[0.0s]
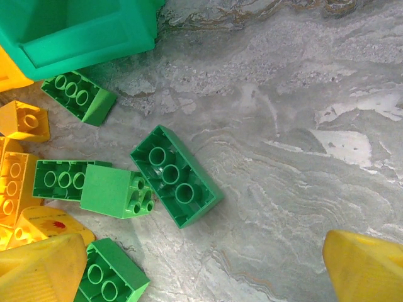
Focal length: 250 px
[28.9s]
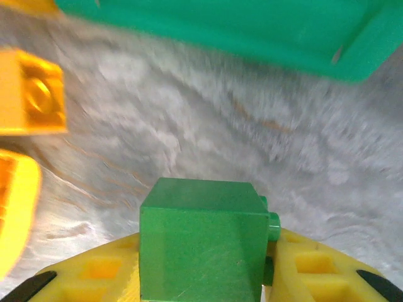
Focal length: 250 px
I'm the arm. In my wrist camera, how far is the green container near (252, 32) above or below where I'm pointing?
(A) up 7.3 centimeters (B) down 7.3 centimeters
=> A
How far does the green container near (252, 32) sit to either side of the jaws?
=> right 1.7 centimeters
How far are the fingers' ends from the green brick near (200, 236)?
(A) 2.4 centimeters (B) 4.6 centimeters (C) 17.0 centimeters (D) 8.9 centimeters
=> A
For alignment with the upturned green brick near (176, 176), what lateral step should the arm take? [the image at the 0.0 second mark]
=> left 1.9 centimeters
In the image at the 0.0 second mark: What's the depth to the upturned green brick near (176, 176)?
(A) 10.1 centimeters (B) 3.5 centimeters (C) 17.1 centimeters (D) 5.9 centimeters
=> C
